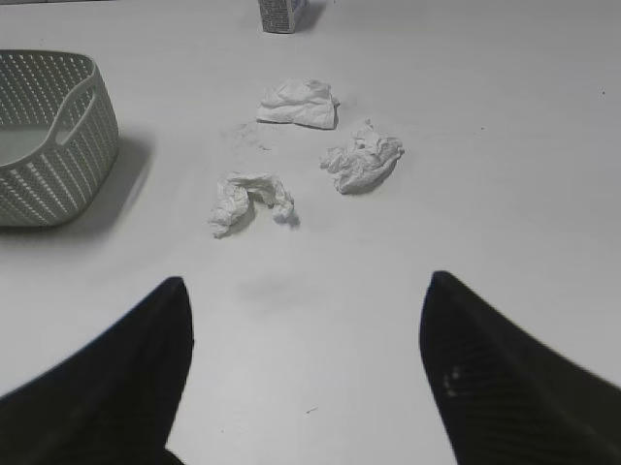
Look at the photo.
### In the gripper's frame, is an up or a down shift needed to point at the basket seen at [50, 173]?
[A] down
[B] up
A

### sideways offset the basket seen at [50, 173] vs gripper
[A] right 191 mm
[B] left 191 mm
B

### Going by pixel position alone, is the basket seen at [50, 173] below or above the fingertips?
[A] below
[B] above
B

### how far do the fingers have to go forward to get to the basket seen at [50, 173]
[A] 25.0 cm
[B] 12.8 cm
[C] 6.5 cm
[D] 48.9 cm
A

